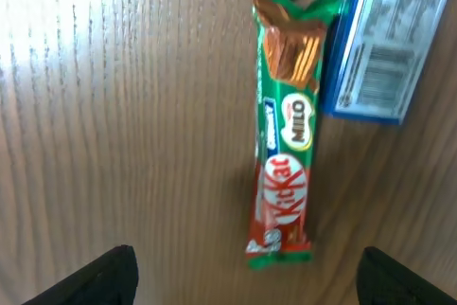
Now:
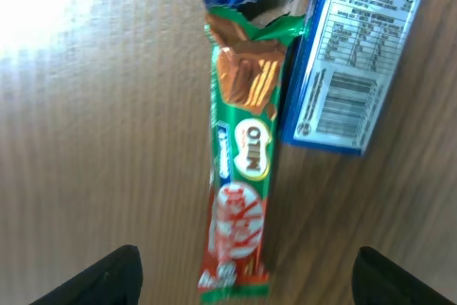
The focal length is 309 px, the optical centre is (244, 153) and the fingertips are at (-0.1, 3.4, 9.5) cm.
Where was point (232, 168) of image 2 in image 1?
[279, 139]
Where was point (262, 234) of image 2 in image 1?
[306, 202]
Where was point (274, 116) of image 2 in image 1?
[317, 90]
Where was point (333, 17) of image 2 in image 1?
out of view
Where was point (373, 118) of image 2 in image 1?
[410, 88]
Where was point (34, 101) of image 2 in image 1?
[102, 87]
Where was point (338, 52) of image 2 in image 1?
[377, 26]
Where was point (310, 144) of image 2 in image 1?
[351, 115]
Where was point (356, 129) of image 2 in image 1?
[394, 100]
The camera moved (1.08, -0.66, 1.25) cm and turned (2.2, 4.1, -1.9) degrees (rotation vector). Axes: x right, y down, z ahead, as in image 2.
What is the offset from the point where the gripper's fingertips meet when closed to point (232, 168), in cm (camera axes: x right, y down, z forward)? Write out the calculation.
In image 1: (279, 139)
Lens distortion: small
Without the rotation = (279, 139) rotated by (-2.2, -4.1, 1.9) degrees = (257, 152)
Disparity in x = 257 - 232 = 25 px
Pixels from centre = 257 - 244 = 13 px
Depth = (focal length × move right - pixels from centre × move ahead) / disparity = (309 × 1.08 - 13 × 1.25) / 25 = (333.72 - 16.25) / 25 = 317.47 / 25 = 12.7 cm
Right of the camera = (x - centre x) × depth / focal length = (232 - 244) × 12.7 / 309 = -0.5 cm
Down from the camera = (y - centre y) × depth / focal length = (168 - 153) × 12.7 / 309 = 0.6 cm
Offset = (right, down, depth) - fingertips = (-0.5, 0.6, 12.7) - (-0.1, 3.4, 9.5) = (-0.4, -2.8, 3.2) cm
Is that point where the fingertips would close? no
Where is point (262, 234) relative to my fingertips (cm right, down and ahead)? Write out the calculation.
In image 1: (306, 202)
Lens distortion: small
Without the rotation = (306, 202) rotated by (-2.2, -4.1, 1.9) degrees = (282, 215)
Disparity in x = 282 - 262 = 20 px
Pixels from centre = 282 - 244 = 38 px
Depth = (focal length × move right - pixels from centre × move ahead) / disparity = (309 × 1.08 - 38 × 1.25) / 20 = (333.72 - 47.5) / 20 = 286.22 / 20 = 14.3 cm
Right of the camera = (x - centre x) × depth / focal length = (262 - 244) × 14.3 / 309 = 0.8 cm
Down from the camera = (y - centre y) × depth / focal length = (234 - 153) × 14.3 / 309 = 3.7 cm
Offset = (right, down, depth) - fingertips = (0.8, 3.7, 14.3) - (-0.1, 3.4, 9.5) = (0.9, 0.3, 4.8) cm
Is that point where the fingertips would close? no
